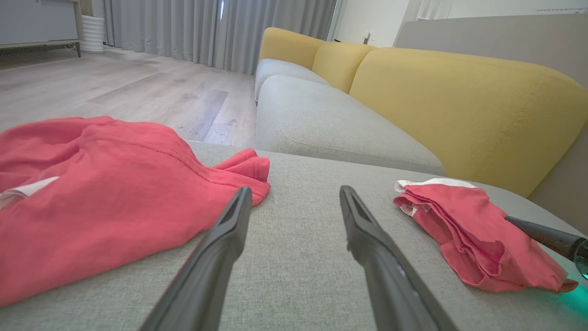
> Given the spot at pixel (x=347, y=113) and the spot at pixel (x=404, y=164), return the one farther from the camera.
the spot at pixel (x=347, y=113)
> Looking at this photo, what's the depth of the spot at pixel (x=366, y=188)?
13.0 inches
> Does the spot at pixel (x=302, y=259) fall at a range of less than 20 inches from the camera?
yes
